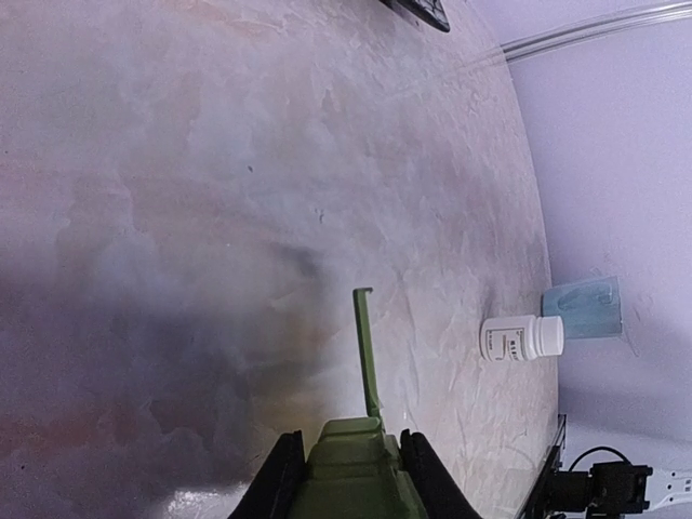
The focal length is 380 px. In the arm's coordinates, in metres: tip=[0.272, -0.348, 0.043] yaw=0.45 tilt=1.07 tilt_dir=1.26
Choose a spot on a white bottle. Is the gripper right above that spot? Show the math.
White bottle: pixel (522, 337)
Spot straight below the gripper: (352, 449)
Offset right in the picture ≈ 0.198 m
Offset up in the picture ≈ 0.029 m
Picture right, in the arm's axes = (cos(yaw), sin(yaw)) = (cos(0.45), sin(0.45)) = (0.900, 0.435)
Picture up, in the arm's axes = (-sin(yaw), cos(yaw)) = (-0.435, 0.900)
Move = offset right · picture right + offset up · picture up = 0.198 · (0.900, 0.435) + 0.029 · (-0.435, 0.900) = (0.166, 0.112) m
Target = tip + move = (0.272, -0.348) + (0.166, 0.112) = (0.438, -0.236) m
Distance to move = √(0.166² + 0.112²) = 0.200 m
Lined up (within 0.02 m)? 0.200 ≥ 0.02, so no
